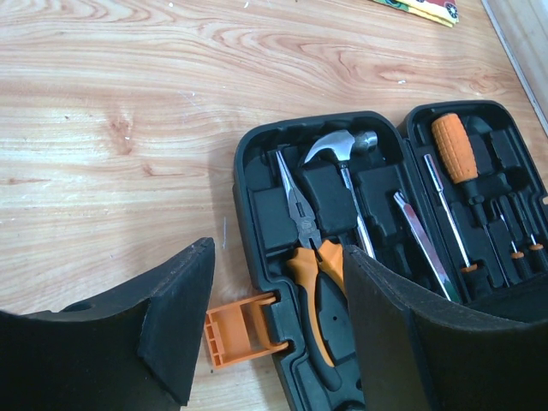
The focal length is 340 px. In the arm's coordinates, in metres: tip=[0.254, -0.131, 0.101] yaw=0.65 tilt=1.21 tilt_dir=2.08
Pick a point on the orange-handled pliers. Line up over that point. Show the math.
Orange-handled pliers: at (312, 254)
Spot straight below the gripper: (233, 272)
Error right in the image ≈ 0.047 m
Error up in the image ≈ 0.012 m
Image right, in the arm's axes = (cos(yaw), sin(yaw)) = (cos(0.65), sin(0.65)) = (0.796, 0.605)
Image up, in the arm's axes = (-sin(yaw), cos(yaw)) = (-0.605, 0.796)
Move = error right × image right + error up × image up = 0.047 × (0.796, 0.605) + 0.012 × (-0.605, 0.796) = (0.030, 0.038) m
New position = tip + move = (0.254, -0.131) + (0.030, 0.038) = (0.284, -0.093) m
Length of the move = √(0.030² + 0.038²) = 0.048 m
Lined up before the move (within 0.02 m)? 0.048 ≥ 0.02, so no
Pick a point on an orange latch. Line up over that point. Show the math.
Orange latch: at (229, 329)
Spot straight below the gripper: (233, 272)
Error right in the image ≈ -0.002 m
Error up in the image ≈ -0.037 m
Image right, in the arm's axes = (cos(yaw), sin(yaw)) = (cos(0.65), sin(0.65)) = (0.796, 0.605)
Image up, in the arm's axes = (-sin(yaw), cos(yaw)) = (-0.605, 0.796)
Move = error right × image right + error up × image up = -0.002 × (0.796, 0.605) + (-0.037) × (-0.605, 0.796) = (0.021, -0.031) m
New position = tip + move = (0.254, -0.131) + (0.021, -0.031) = (0.275, -0.162) m
Length of the move = √(0.021² + (-0.031)²) = 0.037 m
Lined up before the move (within 0.02 m)? 0.037 ≥ 0.02, so no
